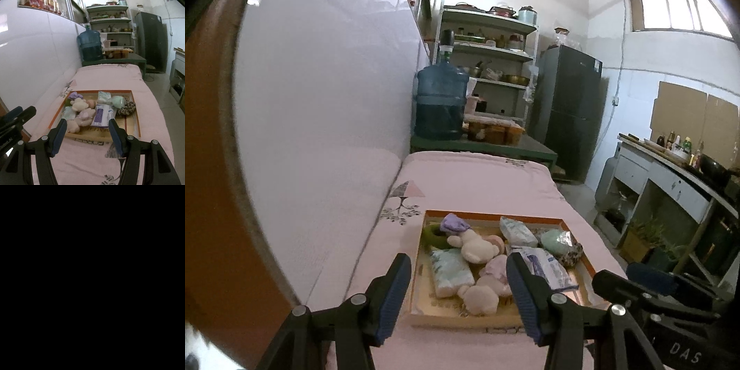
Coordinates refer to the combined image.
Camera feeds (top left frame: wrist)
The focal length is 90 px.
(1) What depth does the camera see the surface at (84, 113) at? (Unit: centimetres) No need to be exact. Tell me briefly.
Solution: It's 26 centimeters away.
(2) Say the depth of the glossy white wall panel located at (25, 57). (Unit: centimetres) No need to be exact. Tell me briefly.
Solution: About 27 centimeters.
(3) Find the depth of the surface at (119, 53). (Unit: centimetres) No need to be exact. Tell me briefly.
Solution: Roughly 93 centimeters.
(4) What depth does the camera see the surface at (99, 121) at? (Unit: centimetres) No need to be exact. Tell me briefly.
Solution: Somewhere near 23 centimeters.
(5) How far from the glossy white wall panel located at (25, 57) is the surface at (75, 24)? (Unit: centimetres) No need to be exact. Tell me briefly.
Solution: My estimate is 87 centimeters.
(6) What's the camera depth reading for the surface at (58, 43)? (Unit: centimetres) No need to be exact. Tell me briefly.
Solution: About 51 centimeters from the camera.
